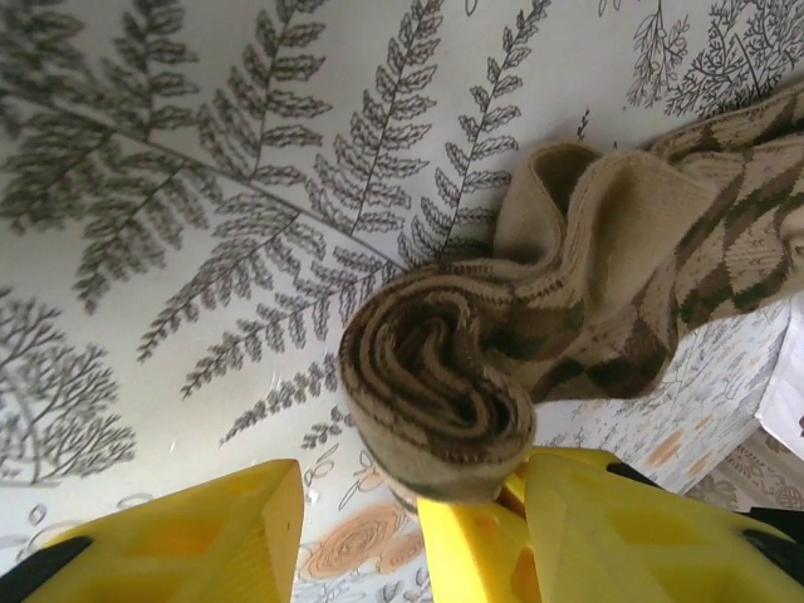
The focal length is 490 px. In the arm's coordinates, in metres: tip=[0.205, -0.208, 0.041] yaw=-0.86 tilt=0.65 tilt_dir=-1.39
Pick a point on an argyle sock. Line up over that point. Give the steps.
Argyle sock: pixel (434, 390)
Going straight down, the gripper lands at: (342, 379)
Gap right in the image ~ 0.008 m
Gap up in the image ~ 0.017 m, after correcting for the viewing angle (in raw pixels, the point is below the landing spot)
Image right, in the arm's axes = (cos(yaw), sin(yaw)) = (cos(-0.86), sin(-0.86)) = (0.652, -0.758)
Image up, in the arm's axes = (-sin(yaw), cos(yaw)) = (0.758, 0.652)
Move = gap right * image right + gap up * image up = 0.008 * (0.652, -0.758) + 0.017 * (0.758, 0.652) = (0.018, 0.005) m
Goal = tip + move = (0.205, -0.208) + (0.018, 0.005) = (0.223, -0.203) m
Distance to move = sqrt(0.018**2 + 0.005**2) = 0.019 m
Lined up before the move (within 0.02 m)? 0.019 < 0.02, so yes
